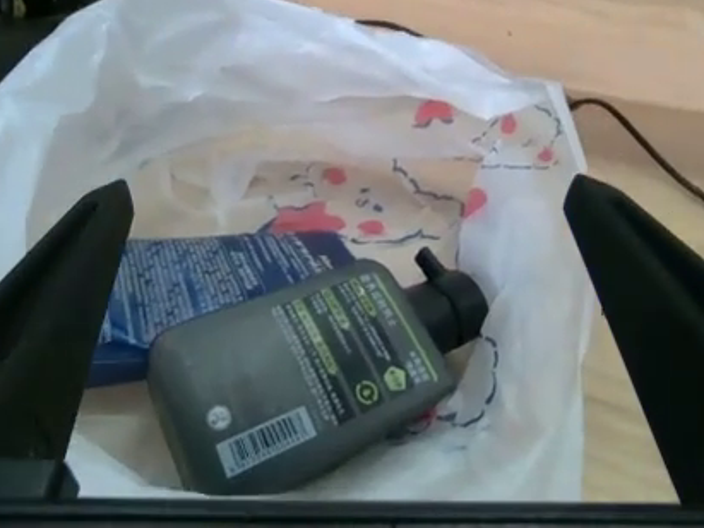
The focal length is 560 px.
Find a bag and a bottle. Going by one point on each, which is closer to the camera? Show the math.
Bag: at (281, 119), depth ≈ 36.6 cm
Bottle: at (300, 372), depth ≈ 19.5 cm
Compare the depths: 19.5 < 36.6
Closer to the camera: bottle
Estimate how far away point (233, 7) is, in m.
0.31
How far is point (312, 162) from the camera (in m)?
0.39
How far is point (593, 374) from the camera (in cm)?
25.7
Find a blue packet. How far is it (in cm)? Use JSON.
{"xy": [185, 278], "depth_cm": 25.0}
